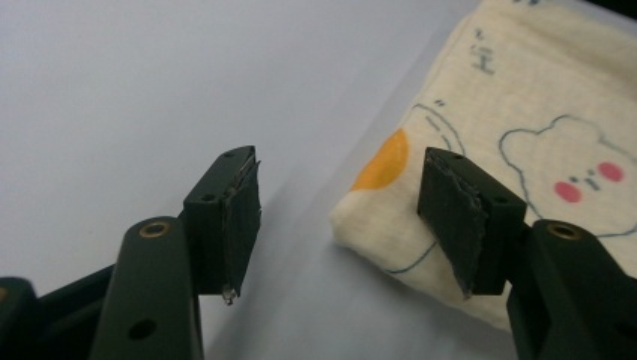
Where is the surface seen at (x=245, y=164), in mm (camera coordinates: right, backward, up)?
(-20, -89, 4)

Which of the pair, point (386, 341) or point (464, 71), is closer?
point (386, 341)

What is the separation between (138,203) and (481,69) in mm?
164

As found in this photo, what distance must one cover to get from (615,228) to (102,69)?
22.3 cm

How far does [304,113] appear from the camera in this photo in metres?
0.147

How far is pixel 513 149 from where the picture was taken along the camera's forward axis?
0.133 m

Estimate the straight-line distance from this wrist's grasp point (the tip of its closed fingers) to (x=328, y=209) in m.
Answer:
0.018

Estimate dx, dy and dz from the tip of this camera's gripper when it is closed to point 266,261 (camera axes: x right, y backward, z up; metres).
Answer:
(-0.028, -0.003, -0.027)

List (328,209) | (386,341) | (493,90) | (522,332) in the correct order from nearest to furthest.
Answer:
(522,332) < (386,341) < (328,209) < (493,90)

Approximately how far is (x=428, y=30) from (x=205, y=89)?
12.5cm

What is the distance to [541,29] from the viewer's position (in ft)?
0.568

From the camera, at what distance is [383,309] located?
0.361 feet

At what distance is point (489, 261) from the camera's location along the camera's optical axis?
0.246 ft

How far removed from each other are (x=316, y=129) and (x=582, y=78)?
0.143 m

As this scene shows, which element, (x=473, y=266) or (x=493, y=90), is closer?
(x=473, y=266)

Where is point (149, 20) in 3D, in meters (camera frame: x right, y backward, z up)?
(-0.089, -0.171, 0.085)

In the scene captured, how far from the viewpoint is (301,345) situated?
10.3 centimetres

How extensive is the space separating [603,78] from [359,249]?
6.57 inches

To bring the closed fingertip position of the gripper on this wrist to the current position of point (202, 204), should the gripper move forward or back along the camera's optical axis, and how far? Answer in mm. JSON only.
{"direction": "back", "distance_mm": 41}

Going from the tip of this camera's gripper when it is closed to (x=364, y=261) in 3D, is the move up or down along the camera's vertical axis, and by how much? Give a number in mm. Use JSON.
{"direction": "down", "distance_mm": 27}

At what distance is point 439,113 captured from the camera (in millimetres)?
136

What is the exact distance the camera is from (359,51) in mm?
169

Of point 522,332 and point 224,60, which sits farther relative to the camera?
point 224,60

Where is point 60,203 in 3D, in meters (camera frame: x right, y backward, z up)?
(-0.096, -0.120, -0.009)

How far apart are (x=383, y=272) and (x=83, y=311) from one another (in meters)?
0.087

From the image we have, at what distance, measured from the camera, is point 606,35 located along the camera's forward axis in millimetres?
168

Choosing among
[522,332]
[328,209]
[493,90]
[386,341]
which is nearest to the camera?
[522,332]
